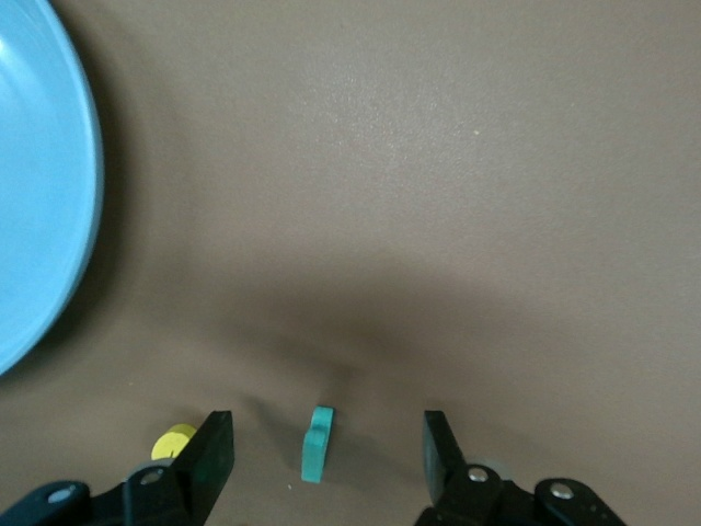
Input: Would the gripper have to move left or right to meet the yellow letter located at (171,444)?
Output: Left, that's it.
